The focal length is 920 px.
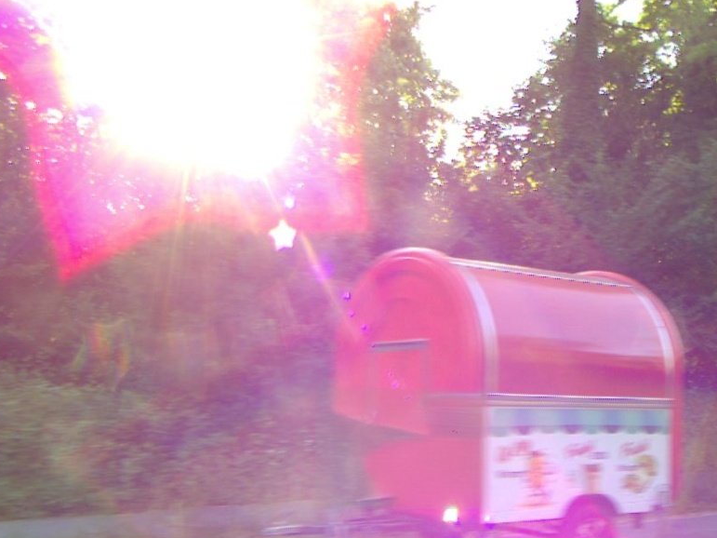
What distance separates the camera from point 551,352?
6.73 m

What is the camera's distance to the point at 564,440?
6.75 m

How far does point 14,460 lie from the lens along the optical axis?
36.4 ft

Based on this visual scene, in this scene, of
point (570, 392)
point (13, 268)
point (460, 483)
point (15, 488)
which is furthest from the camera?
point (13, 268)

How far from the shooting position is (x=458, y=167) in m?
18.3

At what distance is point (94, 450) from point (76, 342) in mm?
10836

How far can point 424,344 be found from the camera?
6.76 m

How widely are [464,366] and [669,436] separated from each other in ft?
7.07

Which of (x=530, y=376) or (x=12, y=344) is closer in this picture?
(x=530, y=376)

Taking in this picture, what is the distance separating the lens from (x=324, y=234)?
14324mm

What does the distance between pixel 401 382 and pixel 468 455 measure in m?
0.95

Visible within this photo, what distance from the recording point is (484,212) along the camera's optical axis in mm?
18006

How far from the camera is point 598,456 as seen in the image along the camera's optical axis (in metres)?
6.95

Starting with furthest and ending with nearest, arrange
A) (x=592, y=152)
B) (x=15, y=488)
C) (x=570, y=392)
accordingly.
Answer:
(x=592, y=152)
(x=15, y=488)
(x=570, y=392)

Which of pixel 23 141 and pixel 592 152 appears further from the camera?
pixel 23 141

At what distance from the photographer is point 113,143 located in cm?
2899

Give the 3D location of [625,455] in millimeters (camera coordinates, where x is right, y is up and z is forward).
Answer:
(2113, -1413, 7092)

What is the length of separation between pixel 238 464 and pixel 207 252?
3.22 m

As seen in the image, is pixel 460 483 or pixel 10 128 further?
pixel 10 128

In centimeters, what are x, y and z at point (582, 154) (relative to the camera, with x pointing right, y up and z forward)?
(405, 197, 1667)

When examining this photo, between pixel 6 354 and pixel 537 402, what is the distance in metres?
19.0

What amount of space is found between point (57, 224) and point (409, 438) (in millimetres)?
19942

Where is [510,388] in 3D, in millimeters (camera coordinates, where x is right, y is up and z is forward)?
(1098, -830, 6554)
